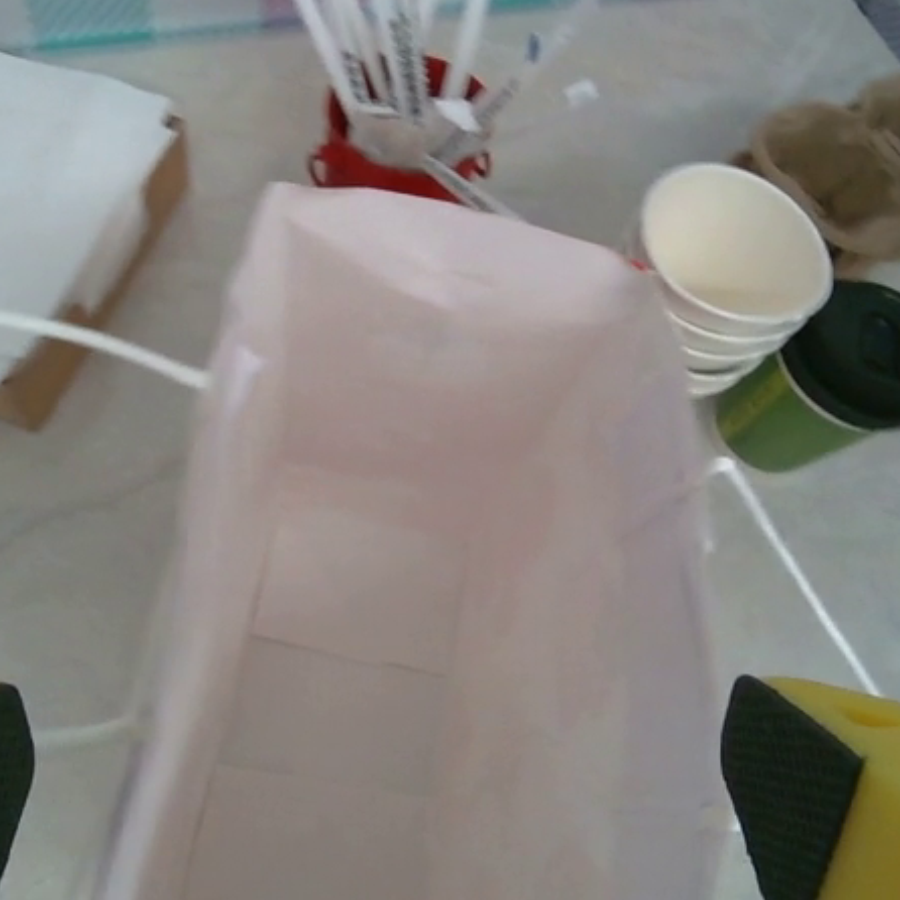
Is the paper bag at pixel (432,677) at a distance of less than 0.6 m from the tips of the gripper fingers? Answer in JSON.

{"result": true}

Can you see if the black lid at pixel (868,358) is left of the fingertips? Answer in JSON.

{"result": false}

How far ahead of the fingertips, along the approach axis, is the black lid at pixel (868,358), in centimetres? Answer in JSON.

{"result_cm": 30.7}

